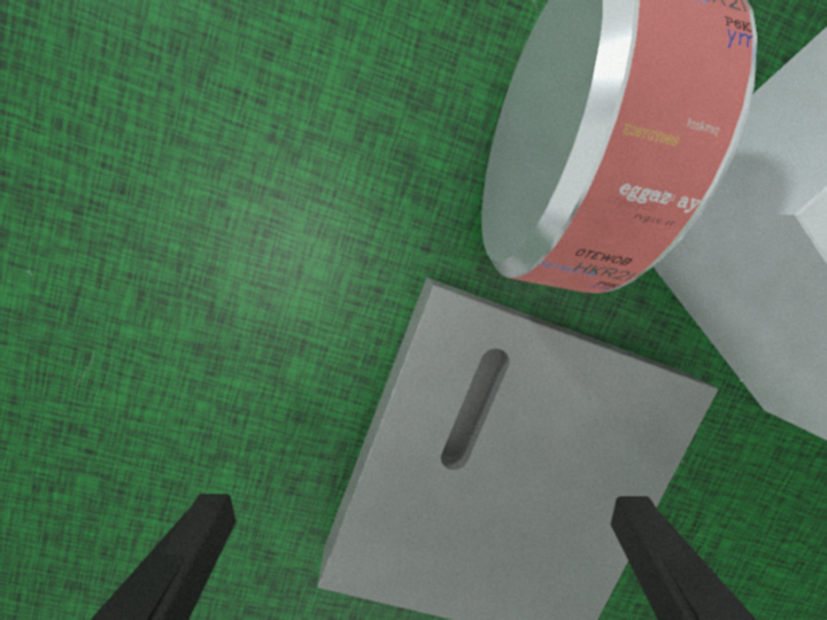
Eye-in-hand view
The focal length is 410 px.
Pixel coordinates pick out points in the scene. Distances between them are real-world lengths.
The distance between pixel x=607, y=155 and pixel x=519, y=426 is 110mm.
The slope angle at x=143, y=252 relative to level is 0°.
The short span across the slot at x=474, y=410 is 11mm.
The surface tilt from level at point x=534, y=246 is 64°.
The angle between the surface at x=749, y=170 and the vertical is 0°.
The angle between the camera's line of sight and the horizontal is 77°.
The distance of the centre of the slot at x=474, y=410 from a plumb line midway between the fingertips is 26mm.
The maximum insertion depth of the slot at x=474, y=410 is 10mm.
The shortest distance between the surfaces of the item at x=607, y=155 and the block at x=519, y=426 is 16mm.
